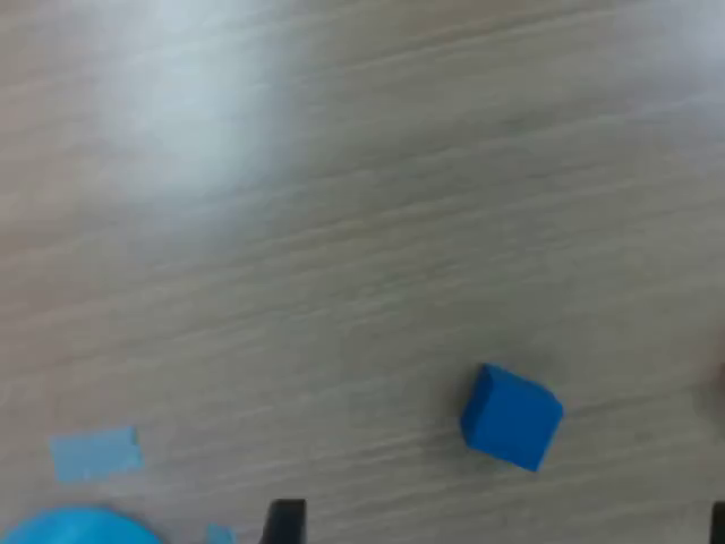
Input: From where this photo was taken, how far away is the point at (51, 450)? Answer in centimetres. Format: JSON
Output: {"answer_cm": 26.6}
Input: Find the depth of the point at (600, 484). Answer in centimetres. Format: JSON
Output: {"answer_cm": 26.3}
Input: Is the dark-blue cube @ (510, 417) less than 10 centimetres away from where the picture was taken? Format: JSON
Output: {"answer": false}
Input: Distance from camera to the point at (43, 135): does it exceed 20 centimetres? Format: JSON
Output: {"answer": true}
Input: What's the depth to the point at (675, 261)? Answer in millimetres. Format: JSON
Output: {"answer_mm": 255}
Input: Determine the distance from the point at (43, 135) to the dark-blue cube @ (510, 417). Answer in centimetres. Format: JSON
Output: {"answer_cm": 19.5}
